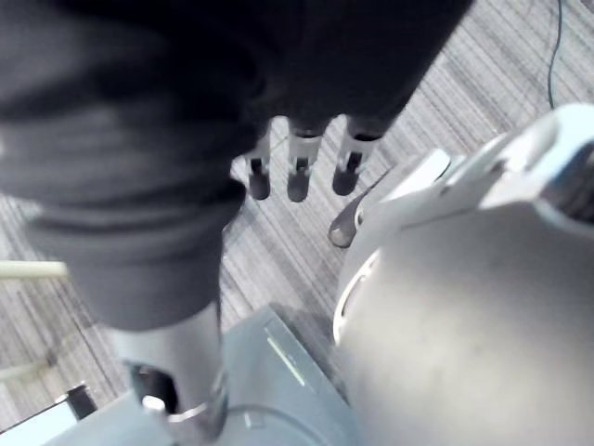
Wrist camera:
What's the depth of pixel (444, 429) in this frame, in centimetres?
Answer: 7.8
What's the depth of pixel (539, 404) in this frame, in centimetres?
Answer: 6.4
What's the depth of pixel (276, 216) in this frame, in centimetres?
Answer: 59.1
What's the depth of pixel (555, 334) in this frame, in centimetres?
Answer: 6.8
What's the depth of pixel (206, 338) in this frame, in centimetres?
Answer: 7.0
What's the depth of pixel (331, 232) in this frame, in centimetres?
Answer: 55.6
